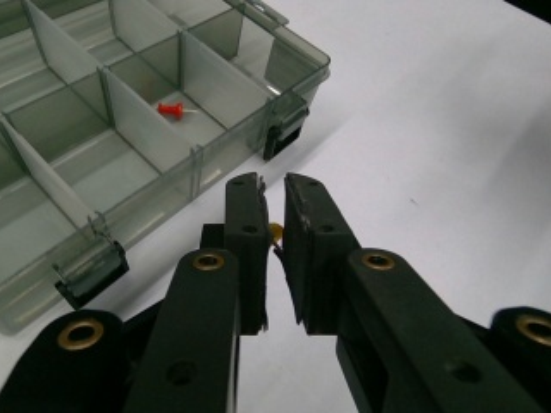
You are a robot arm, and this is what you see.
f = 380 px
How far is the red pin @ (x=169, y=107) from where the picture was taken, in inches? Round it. The camera is 8 inches from the red pin @ (x=169, y=107).
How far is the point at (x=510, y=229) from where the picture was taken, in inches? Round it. The camera is 9 inches from the point at (x=510, y=229).
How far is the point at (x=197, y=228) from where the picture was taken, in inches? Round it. The camera is 7 inches from the point at (x=197, y=228).
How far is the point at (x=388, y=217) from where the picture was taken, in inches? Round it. The camera is 8 inches from the point at (x=388, y=217).
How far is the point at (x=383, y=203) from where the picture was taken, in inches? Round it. The camera is 8 inches from the point at (x=383, y=203).
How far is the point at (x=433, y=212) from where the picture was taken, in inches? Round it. The camera is 9 inches from the point at (x=433, y=212).
